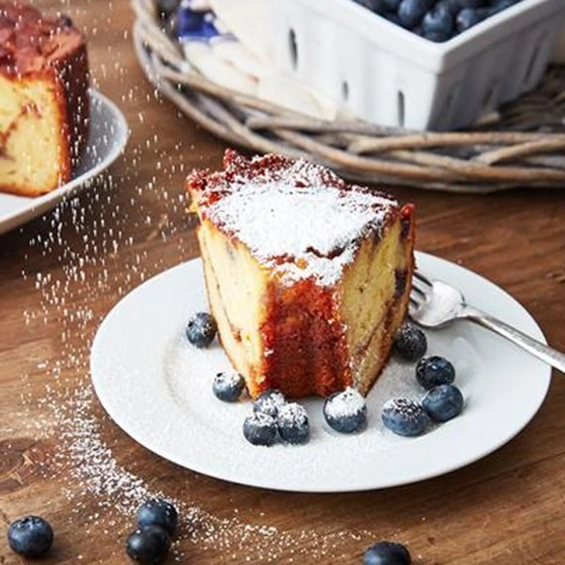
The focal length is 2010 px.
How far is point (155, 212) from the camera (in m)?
0.917
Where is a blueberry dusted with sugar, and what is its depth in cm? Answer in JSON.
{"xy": [404, 417], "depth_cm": 72.6}
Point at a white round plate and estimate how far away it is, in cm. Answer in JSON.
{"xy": [332, 460], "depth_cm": 71.5}
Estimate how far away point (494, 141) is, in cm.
90.4
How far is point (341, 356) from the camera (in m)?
0.752
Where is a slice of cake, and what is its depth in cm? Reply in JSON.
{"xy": [302, 273], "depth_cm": 73.4}
